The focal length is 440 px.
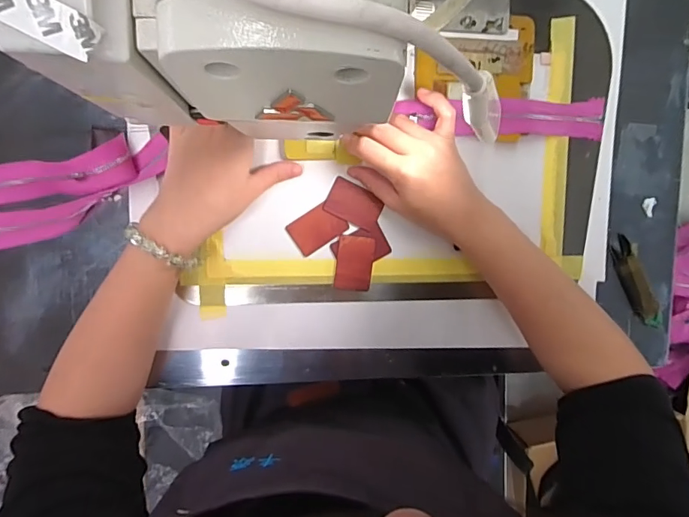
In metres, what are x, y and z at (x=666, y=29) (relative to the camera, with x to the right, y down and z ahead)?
(0.322, -0.229, 0.440)

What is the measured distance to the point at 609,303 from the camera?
461 millimetres

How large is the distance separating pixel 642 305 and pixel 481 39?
31.5 centimetres

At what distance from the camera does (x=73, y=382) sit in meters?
0.349

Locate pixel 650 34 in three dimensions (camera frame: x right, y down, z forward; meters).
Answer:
(0.303, -0.222, 0.436)

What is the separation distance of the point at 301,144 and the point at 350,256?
0.113 meters

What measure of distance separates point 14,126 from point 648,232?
63.5 centimetres

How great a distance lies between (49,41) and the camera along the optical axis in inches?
6.28

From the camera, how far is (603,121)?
0.437m

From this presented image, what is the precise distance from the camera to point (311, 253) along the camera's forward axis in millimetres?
424

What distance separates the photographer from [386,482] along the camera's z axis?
33.2cm

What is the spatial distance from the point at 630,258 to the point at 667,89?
0.570 feet

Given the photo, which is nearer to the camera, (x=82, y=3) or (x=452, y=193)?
(x=82, y=3)

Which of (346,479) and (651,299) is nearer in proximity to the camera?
(346,479)

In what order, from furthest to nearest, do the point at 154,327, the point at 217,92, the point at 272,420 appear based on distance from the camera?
the point at 272,420, the point at 154,327, the point at 217,92

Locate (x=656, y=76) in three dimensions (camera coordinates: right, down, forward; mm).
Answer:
(313, -183, 441)

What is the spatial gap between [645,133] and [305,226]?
356 mm

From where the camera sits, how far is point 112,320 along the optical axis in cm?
35.1

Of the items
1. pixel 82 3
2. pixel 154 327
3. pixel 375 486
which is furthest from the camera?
pixel 154 327

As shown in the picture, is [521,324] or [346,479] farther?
[521,324]

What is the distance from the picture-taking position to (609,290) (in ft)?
1.499

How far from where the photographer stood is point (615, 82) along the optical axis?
0.438 m

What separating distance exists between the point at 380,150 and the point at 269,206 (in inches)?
4.65
